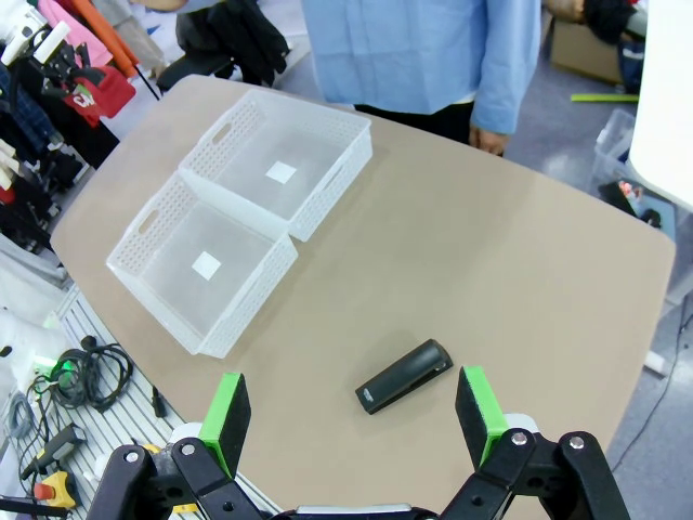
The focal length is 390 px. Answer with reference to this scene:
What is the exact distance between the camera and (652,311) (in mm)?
414

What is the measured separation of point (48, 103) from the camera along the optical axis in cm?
132.3

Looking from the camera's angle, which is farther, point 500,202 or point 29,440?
point 29,440

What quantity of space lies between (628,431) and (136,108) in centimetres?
360.5

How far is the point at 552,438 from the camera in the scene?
0.391 m

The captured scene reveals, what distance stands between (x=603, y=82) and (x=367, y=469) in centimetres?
233.6

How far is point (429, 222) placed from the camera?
0.558 meters

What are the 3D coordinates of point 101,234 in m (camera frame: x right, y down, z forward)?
(-0.546, -0.076, 0.755)

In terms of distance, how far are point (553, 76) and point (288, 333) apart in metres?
2.151

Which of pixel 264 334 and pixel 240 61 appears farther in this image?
pixel 240 61

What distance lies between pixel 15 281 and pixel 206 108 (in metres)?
1.538

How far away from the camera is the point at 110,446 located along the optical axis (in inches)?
26.50

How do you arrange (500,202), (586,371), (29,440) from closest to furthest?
(586,371)
(500,202)
(29,440)

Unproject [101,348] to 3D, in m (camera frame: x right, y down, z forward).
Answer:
(-0.555, 0.180, 0.757)

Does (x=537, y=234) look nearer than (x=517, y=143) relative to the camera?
Yes

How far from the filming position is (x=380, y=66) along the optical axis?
622 millimetres

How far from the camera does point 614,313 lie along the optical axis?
43.1cm

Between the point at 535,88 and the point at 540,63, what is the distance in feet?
0.890

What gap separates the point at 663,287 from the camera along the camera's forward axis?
1.384 feet

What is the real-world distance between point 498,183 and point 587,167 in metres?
1.363

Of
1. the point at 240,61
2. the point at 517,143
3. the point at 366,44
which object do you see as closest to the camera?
the point at 366,44

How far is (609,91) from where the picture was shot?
5.562ft

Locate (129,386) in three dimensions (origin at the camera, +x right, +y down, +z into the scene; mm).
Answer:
(-467, 252, 730)
